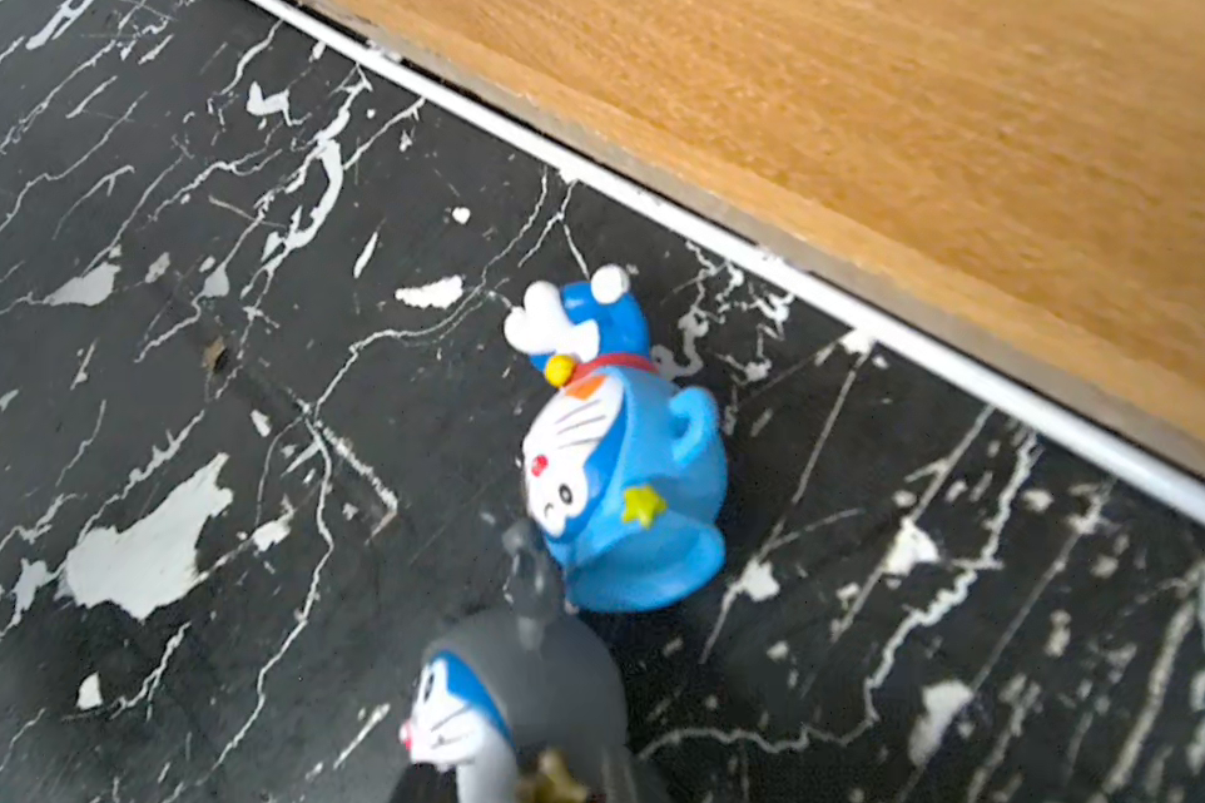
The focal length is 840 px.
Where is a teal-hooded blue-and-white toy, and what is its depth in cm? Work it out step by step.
Pixel: (620, 446)
Edges: (593, 273), (646, 609)
Apparent size = √((646 - 593)² + (609 - 273)²) = 340 px
True size ≈ 4.6 cm
Distance from the camera = focal length × true size / apparent size = 840 × 4.6 / 340 = 11.4 cm
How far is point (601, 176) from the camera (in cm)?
16.6
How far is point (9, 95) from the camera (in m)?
0.26
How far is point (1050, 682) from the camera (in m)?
0.11
